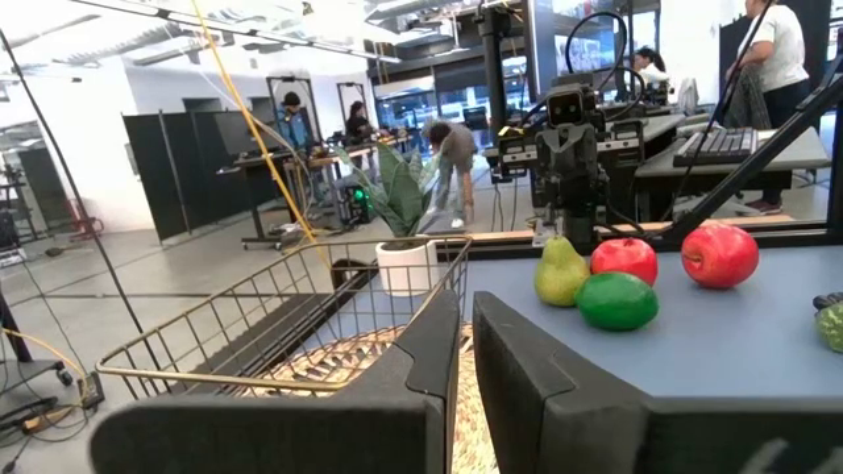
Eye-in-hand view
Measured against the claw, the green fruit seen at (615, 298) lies right.
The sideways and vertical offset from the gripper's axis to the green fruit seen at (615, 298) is 195 mm to the right and 160 mm down.
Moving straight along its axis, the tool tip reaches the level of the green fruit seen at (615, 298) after 316 mm.
